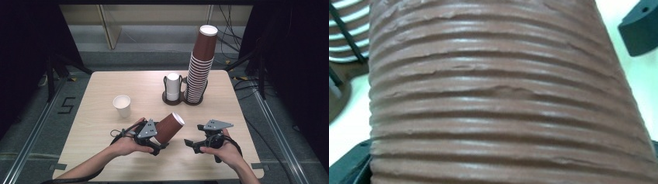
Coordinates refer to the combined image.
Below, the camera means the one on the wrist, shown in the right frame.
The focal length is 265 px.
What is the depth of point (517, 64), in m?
0.054
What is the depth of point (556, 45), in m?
0.057
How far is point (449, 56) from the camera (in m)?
0.055
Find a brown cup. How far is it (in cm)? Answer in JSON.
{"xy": [508, 133], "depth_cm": 5.0}
